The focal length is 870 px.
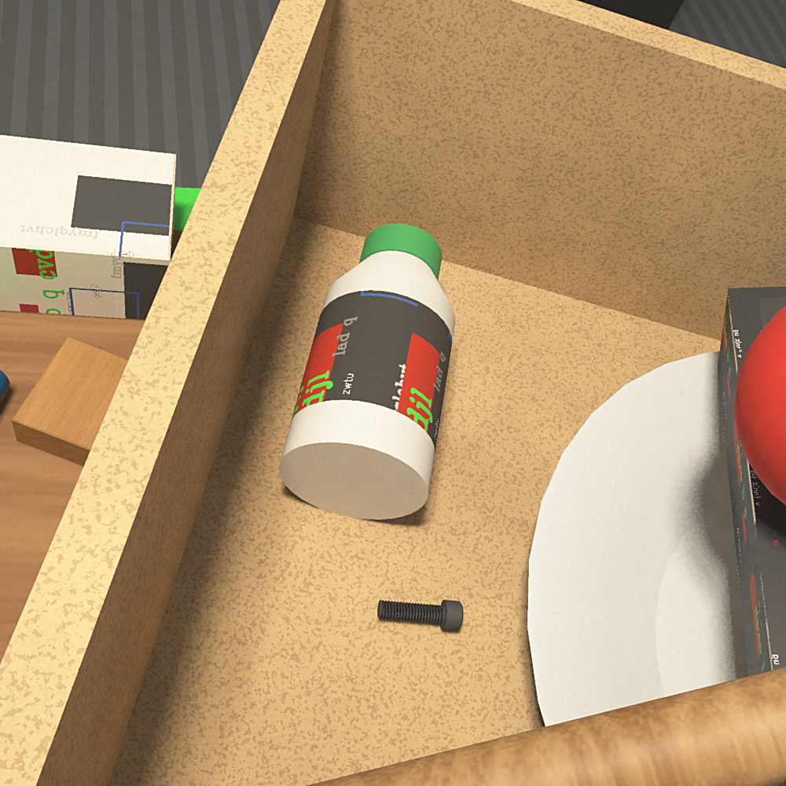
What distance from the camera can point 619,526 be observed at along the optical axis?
0.300 meters

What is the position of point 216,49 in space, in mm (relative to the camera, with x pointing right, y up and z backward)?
(-351, 685, -1733)

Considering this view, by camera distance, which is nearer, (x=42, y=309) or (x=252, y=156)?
(x=252, y=156)

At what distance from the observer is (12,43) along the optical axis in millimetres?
1610

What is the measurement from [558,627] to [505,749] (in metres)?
0.057

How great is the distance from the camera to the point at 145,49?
1.684m

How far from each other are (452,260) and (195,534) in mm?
158

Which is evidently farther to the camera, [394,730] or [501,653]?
[501,653]

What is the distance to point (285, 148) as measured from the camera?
24.5 centimetres

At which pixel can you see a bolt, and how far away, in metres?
(424, 613), 0.272 metres

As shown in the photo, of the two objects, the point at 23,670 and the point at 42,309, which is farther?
the point at 42,309

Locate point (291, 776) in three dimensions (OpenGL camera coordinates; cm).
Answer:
(-2.8, -10.8, -24.5)

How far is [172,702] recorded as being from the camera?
0.248 meters

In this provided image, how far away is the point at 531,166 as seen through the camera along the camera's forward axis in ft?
1.037

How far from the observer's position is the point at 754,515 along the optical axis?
0.818 ft

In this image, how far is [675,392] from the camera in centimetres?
32.6

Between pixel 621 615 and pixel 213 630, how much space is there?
13.1 cm

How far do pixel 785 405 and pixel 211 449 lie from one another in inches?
6.48
